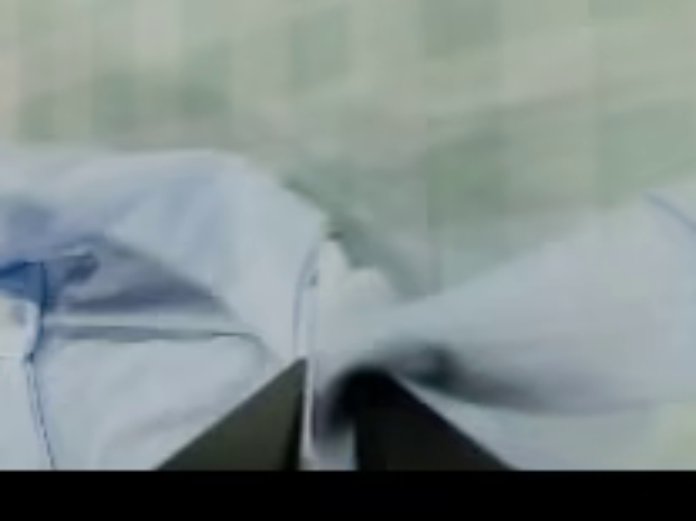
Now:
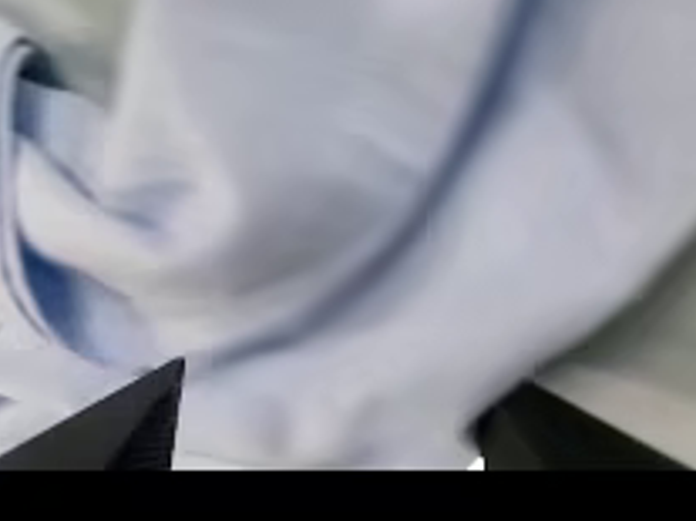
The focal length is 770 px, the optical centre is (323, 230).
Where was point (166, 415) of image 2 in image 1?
on the gripper
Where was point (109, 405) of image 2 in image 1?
on the gripper
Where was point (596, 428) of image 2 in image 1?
on the gripper
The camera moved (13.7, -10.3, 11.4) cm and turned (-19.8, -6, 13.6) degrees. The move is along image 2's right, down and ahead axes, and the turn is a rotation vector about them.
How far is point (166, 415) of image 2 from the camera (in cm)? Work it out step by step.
Same point in image 1: it moves with the camera, so can't triangulate
Depth ≈ 17.6 cm
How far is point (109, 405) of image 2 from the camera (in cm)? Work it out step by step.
Same point in image 1: it moves with the camera, so can't triangulate
Depth ≈ 16.1 cm
